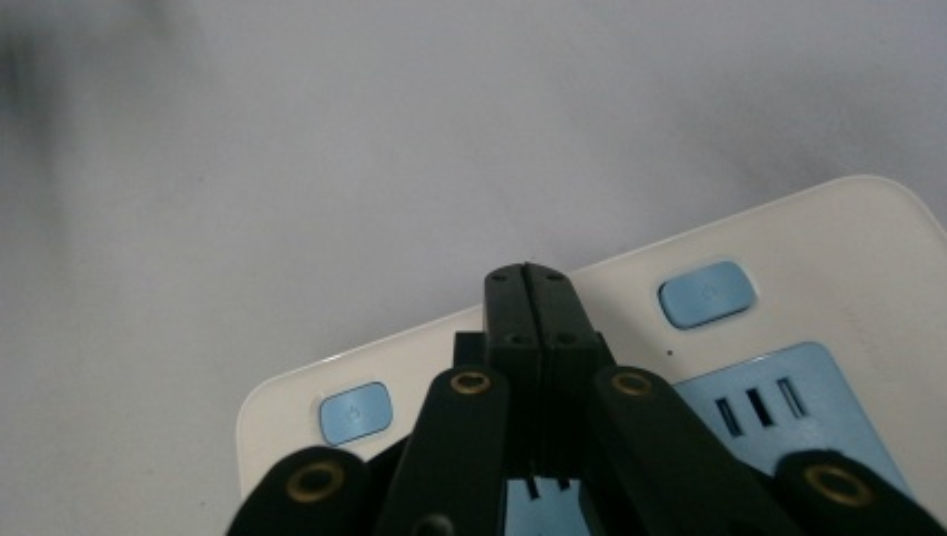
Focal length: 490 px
The blue switch at column 356, row 409 width? I need it in centimetres.
1.1
Please, the length of the blue switch at column 356, row 409? I need it in centimetres.
1.8
